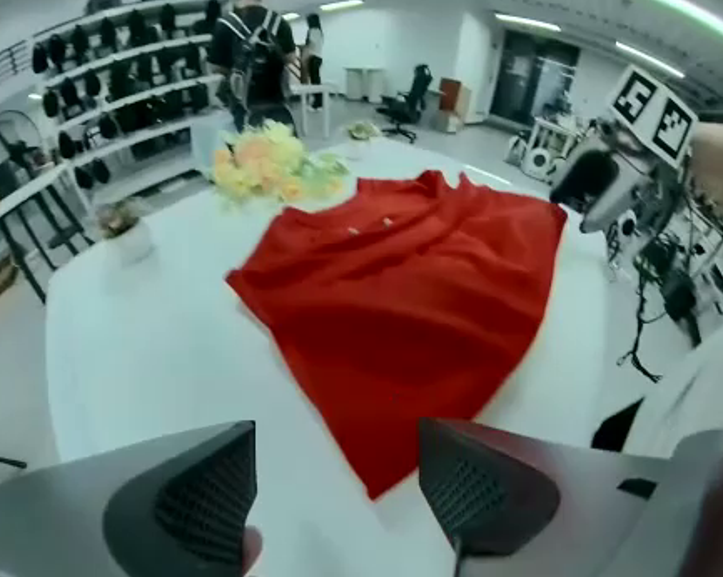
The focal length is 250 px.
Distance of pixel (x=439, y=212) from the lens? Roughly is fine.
Approximately 0.31 m.
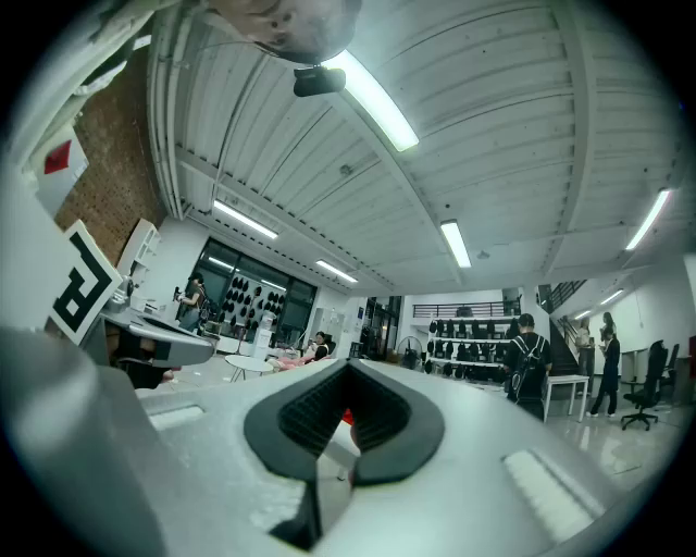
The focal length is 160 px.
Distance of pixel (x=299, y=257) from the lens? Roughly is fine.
Approximately 4.36 m.
